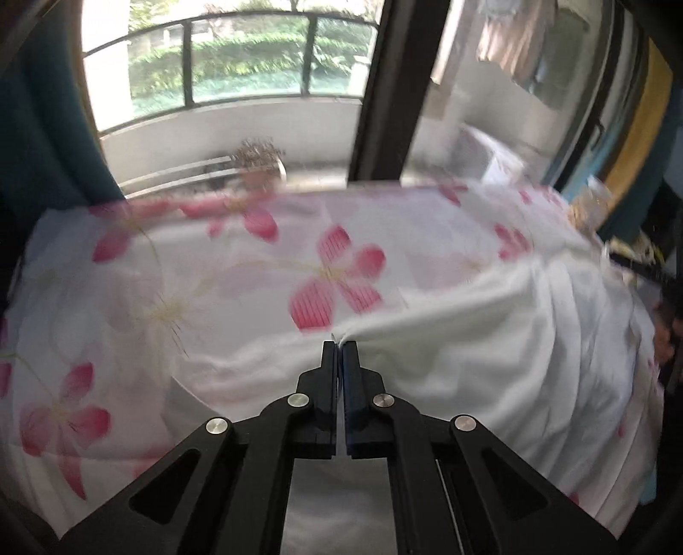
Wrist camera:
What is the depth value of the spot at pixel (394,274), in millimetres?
approximately 220mm
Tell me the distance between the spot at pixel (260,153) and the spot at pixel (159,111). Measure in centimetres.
approximately 74.9cm
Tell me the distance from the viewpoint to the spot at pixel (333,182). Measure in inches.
approximately 63.1in
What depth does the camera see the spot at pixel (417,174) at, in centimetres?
approximately 194.2cm
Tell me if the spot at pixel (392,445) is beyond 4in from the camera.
no
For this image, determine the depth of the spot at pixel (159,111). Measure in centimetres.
approximately 106.5cm
